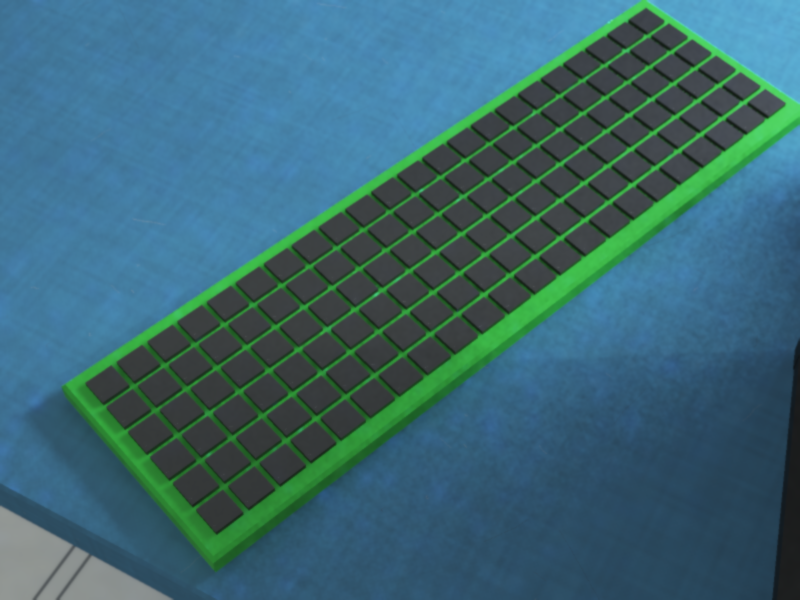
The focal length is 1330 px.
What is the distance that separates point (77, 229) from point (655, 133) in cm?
33.6

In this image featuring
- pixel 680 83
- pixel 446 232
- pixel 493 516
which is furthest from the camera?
pixel 680 83

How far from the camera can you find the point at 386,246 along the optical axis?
721 mm

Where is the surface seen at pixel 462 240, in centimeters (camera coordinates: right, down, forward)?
(3.4, -3.2, 72.2)

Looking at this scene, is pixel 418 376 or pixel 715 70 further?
pixel 715 70

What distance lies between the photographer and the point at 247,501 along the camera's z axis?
63.1 cm

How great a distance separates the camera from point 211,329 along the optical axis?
0.69m

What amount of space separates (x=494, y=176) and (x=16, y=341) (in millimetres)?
276

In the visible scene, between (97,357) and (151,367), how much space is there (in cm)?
4.1

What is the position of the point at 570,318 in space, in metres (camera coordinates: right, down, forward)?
(0.091, 0.010, 0.711)

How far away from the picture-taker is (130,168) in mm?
779

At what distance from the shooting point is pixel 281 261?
71.5cm

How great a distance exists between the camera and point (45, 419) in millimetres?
679

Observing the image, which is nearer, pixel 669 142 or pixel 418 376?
pixel 418 376

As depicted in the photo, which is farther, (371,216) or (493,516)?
(371,216)

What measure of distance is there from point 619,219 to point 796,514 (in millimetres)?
189

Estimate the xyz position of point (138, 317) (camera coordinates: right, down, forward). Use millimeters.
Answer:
(-141, 9, 716)

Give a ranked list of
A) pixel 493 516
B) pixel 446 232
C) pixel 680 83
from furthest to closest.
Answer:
pixel 680 83
pixel 446 232
pixel 493 516

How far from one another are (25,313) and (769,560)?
0.40 metres

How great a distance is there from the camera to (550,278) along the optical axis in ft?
2.32

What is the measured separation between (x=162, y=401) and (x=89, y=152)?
0.20 m

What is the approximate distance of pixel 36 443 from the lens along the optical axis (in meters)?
0.67

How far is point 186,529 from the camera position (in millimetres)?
628
